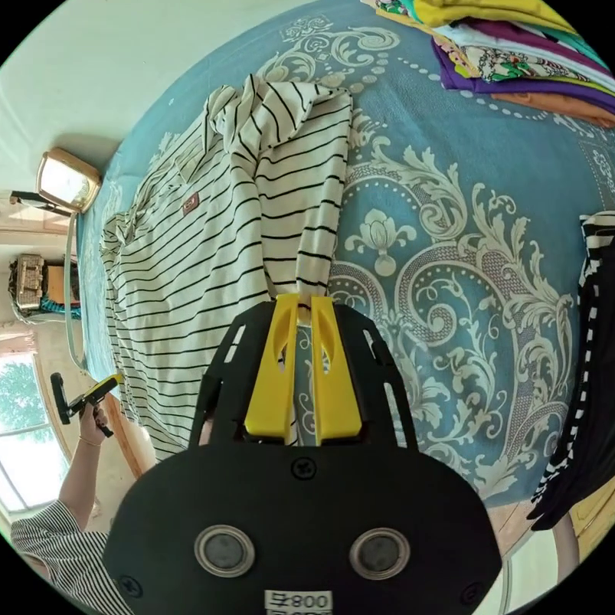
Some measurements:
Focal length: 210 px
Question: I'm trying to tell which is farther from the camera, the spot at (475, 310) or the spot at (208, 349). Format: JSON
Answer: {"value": "spot at (208, 349)"}

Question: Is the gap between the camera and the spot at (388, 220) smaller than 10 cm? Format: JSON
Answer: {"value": false}

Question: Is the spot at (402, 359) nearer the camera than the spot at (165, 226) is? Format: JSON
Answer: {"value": true}

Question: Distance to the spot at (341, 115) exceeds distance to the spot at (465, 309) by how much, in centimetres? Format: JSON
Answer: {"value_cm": 3.9}

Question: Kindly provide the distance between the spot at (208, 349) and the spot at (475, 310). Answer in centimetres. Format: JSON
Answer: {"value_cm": 39.5}

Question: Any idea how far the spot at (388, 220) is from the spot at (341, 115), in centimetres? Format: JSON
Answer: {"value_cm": 18.4}

